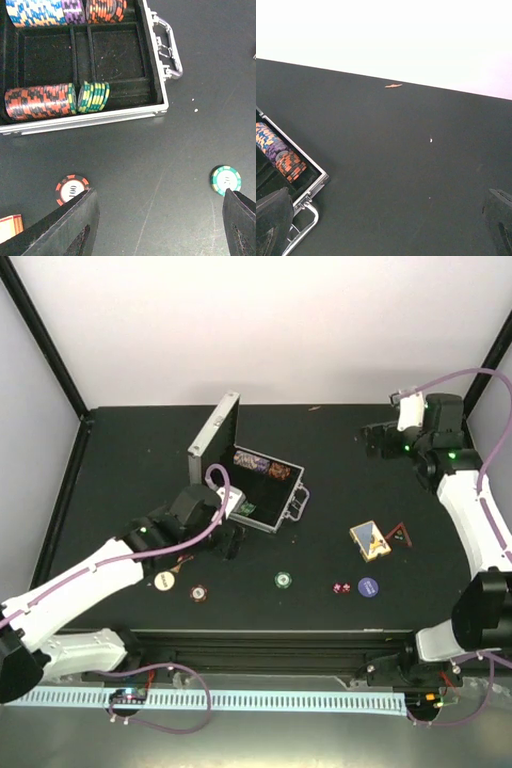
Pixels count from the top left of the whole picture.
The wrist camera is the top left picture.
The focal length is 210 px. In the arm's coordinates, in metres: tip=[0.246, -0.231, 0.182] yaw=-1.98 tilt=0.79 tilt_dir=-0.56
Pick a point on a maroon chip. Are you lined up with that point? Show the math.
Maroon chip: pixel (72, 189)
Where the gripper would land if lowered vertically: (140, 200)
Error right in the image ≈ -0.084 m
Error up in the image ≈ 0.013 m
Image right, in the arm's axes = (cos(yaw), sin(yaw)) = (cos(-1.98), sin(-1.98)) = (-0.398, -0.917)
Image up, in the arm's axes = (-sin(yaw), cos(yaw)) = (0.917, -0.398)
Move = error right × image right + error up × image up = -0.084 × (-0.398, -0.917) + 0.013 × (0.917, -0.398) = (0.045, 0.072) m
Target = tip + move = (0.246, -0.231) + (0.045, 0.072) = (0.291, -0.159) m
Length of the move = √(0.045² + 0.072²) = 0.085 m
Lined up (within 0.02 m)? 0.085 ≥ 0.02, so no
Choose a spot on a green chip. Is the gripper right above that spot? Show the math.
Green chip: pixel (225, 179)
Where the gripper would land if lowered vertically: (140, 200)
Error right in the image ≈ 0.110 m
Error up in the image ≈ 0.028 m
Image right, in the arm's axes = (cos(yaw), sin(yaw)) = (cos(-1.98), sin(-1.98)) = (-0.398, -0.917)
Image up, in the arm's axes = (-sin(yaw), cos(yaw)) = (0.917, -0.398)
Move = error right × image right + error up × image up = 0.110 × (-0.398, -0.917) + 0.028 × (0.917, -0.398) = (-0.018, -0.112) m
Target = tip + move = (0.246, -0.231) + (-0.018, -0.112) = (0.228, -0.343) m
Length of the move = √((-0.018)² + (-0.112)²) = 0.113 m
Lined up (within 0.02 m)? 0.113 ≥ 0.02, so no
